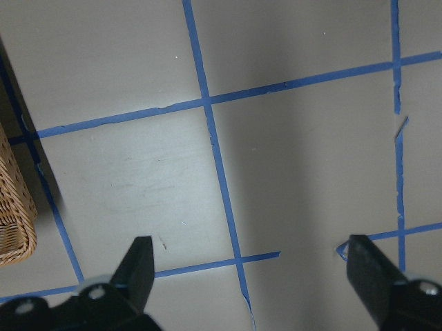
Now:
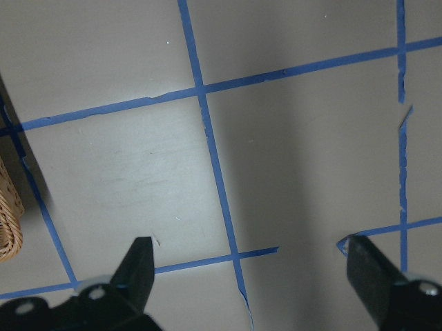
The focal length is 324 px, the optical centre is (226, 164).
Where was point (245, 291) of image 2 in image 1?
[248, 294]
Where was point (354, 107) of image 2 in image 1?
[352, 118]
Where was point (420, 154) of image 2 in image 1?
[416, 163]
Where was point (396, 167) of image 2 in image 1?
[393, 175]
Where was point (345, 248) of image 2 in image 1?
[345, 253]
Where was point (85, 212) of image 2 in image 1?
[95, 216]
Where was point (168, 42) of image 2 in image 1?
[176, 56]
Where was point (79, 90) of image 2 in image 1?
[92, 101]
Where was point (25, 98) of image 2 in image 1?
[42, 108]
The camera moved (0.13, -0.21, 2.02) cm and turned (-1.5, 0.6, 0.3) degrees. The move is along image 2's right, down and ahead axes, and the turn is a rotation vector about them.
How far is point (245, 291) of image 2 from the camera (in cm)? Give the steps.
Match in image 1: (248, 294)
Lens distortion: small
Without the rotation = (248, 294) rotated by (1.5, -0.6, -0.3) degrees = (245, 284)
Disparity in y = 284 - 291 = -7 px, too small to triangulate
Estimated depth ~ 47.6 cm
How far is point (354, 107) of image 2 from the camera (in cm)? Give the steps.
Match in image 1: (352, 118)
Lens distortion: small
Without the rotation = (352, 118) rotated by (1.5, -0.6, -0.3) degrees = (348, 109)
Disparity in x = 348 - 354 = -6 px, too small to triangulate
Estimated depth ~ 39.1 cm
